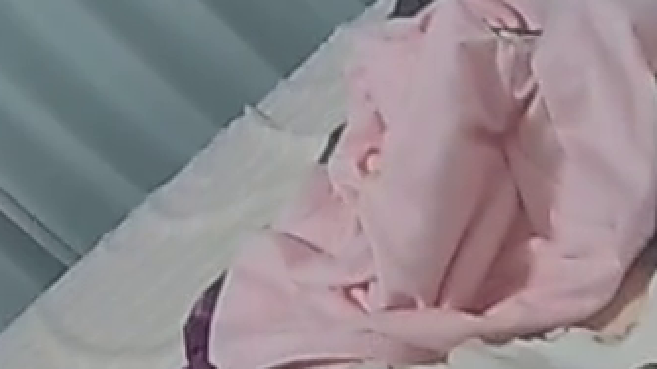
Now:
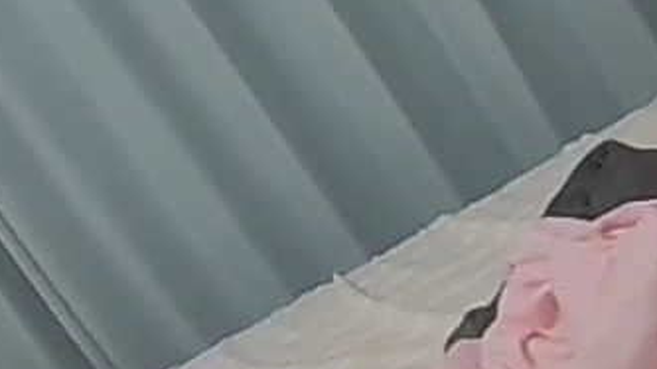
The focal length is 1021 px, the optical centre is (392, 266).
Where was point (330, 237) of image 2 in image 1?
[244, 66]
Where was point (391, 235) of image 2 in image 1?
[297, 54]
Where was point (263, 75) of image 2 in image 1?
out of view
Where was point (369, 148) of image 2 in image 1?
out of view
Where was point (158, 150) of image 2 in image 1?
[56, 16]
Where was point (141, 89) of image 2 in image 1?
out of view
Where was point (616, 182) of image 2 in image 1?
out of view
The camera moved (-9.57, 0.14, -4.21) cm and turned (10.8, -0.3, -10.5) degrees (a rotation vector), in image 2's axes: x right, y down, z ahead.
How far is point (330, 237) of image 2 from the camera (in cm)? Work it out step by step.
Match in image 1: (244, 66)
Lens distortion: small
With the camera's turn undone = (244, 66) rotated by (-10.8, 0.3, 10.5) degrees = (273, 237)
Parallax in x = 273 − 330 = -57 px
Pixels from centre = 273 − 392 = -119 px
Depth = (focal length × move right − pixels from centre × move ahead) / parallax = (1021 × (-9.57) − (-119) × (-4.21)) / (-57) = (-9770.97 − 500.99) / (-57) = -10271.96 / (-57) = 180.2 cm
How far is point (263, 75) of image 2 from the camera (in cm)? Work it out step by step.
Match in image 1: out of view, so can't triangulate
Depth ≈ 173.5 cm
